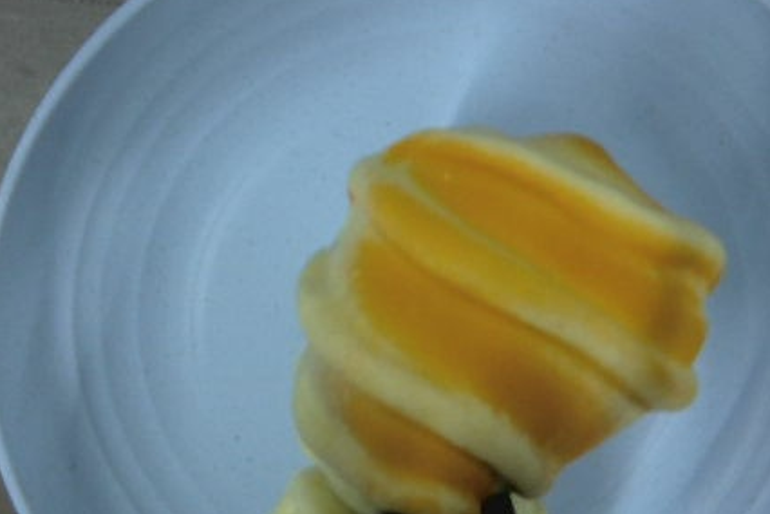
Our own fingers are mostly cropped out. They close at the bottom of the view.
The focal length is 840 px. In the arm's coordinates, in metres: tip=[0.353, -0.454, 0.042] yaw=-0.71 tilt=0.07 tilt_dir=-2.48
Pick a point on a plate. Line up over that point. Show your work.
Plate: at (362, 17)
Spot straight below the gripper: (428, 412)
Error right in the image: about -0.014 m
Error up in the image: about 0.095 m
Image right, in the arm's axes = (cos(yaw), sin(yaw)) = (cos(-0.71), sin(-0.71)) = (0.758, -0.652)
Image up, in the arm's axes = (-sin(yaw), cos(yaw)) = (0.652, 0.758)
Move = error right * image right + error up * image up = -0.014 * (0.758, -0.652) + 0.095 * (0.652, 0.758) = (0.051, 0.081) m
Goal = tip + move = (0.353, -0.454) + (0.051, 0.081) = (0.404, -0.373) m
Length of the move = sqrt(0.051^2 + 0.081^2) = 0.096 m
Lined up to begin with (within 0.02 m)? 0.096 >= 0.02, so no
